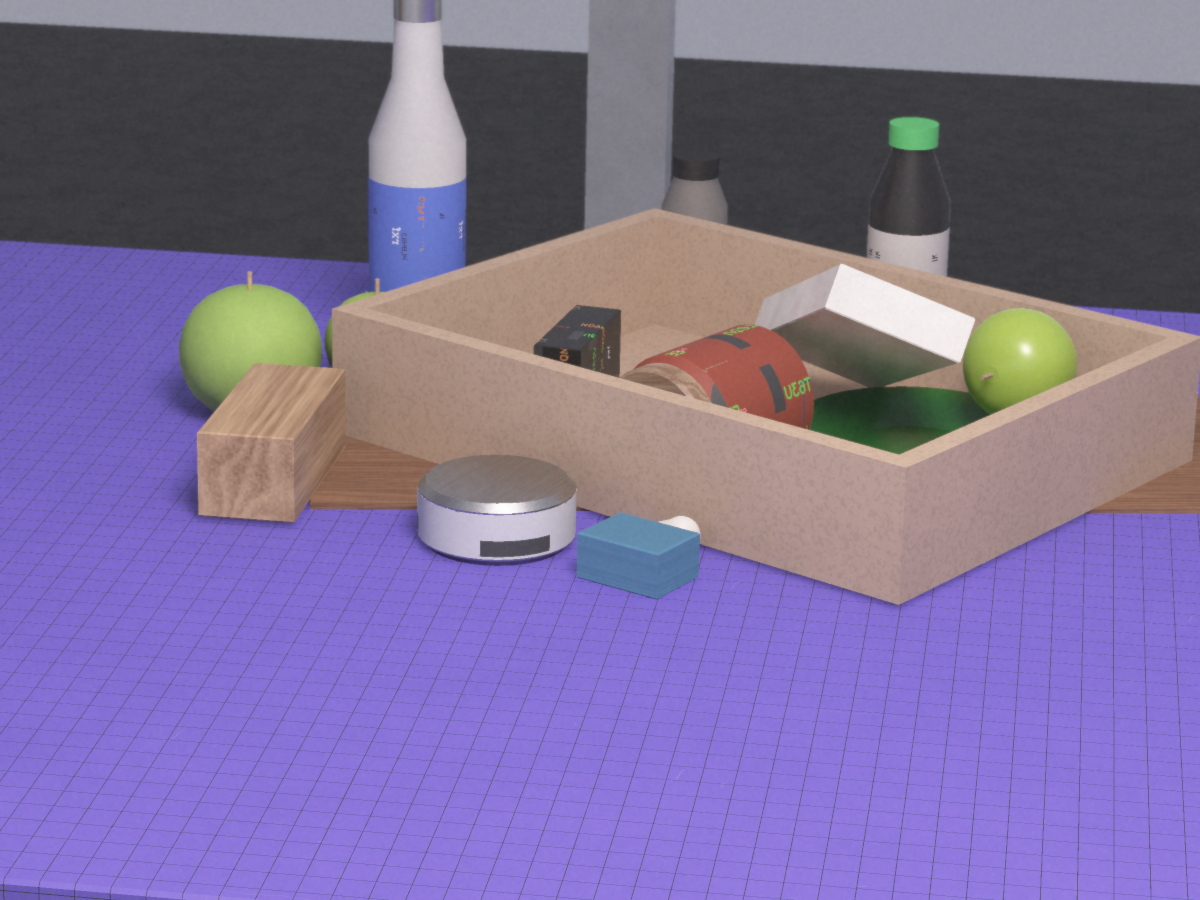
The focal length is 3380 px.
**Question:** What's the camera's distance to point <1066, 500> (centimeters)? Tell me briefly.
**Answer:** The z-distance from the camera to point <1066, 500> is 185 cm.

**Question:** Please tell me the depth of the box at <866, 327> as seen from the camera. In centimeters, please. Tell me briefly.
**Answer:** The depth of the box at <866, 327> is 186 cm.

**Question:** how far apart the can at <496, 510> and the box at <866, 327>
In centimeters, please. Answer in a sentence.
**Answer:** As the crow flies, the can at <496, 510> to the box at <866, 327> is 24 cm.

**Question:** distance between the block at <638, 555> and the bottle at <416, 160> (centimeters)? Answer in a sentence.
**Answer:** A straight line from the block at <638, 555> to the bottle at <416, 160> would be 41 cm long.

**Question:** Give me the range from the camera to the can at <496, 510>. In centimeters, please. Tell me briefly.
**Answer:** The can at <496, 510> is at a depth of 177 cm.

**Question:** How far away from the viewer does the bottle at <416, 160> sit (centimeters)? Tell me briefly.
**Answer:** The bottle at <416, 160> is at a depth of 206 cm.

